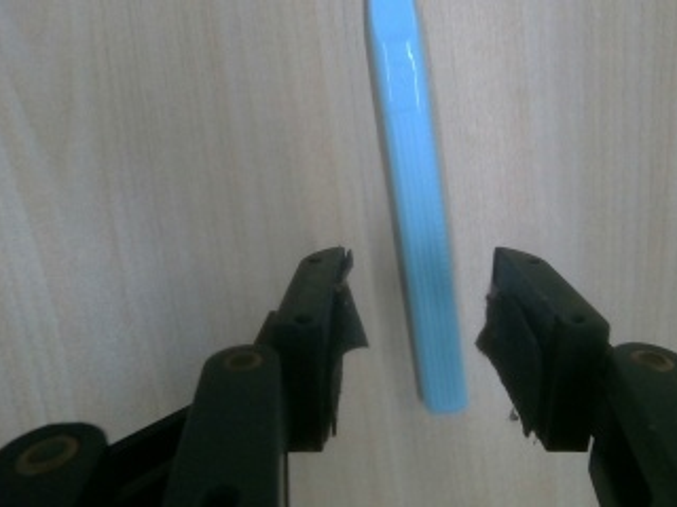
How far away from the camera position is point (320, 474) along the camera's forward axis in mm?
150

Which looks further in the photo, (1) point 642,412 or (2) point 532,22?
(2) point 532,22

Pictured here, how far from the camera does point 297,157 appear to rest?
0.131 meters

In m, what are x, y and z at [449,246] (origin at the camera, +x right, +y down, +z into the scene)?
(0.033, -0.002, 0.135)

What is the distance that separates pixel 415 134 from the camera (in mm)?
123

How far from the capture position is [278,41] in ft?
0.409

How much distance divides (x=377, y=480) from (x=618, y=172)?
4.86 inches

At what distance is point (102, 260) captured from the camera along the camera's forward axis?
13.7 centimetres

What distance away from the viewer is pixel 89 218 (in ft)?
0.443

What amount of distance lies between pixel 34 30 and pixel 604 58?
0.505ft

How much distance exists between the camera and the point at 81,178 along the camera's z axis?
0.133 m

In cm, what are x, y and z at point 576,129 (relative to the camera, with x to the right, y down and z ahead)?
(6.9, -3.6, 12.8)

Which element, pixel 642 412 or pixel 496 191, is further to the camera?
pixel 496 191

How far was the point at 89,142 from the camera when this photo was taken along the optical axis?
0.131 metres

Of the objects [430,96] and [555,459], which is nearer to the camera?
[430,96]

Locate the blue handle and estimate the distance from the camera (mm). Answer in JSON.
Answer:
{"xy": [415, 212], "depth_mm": 126}

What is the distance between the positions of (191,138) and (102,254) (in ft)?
0.139

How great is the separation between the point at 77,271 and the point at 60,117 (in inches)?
1.69
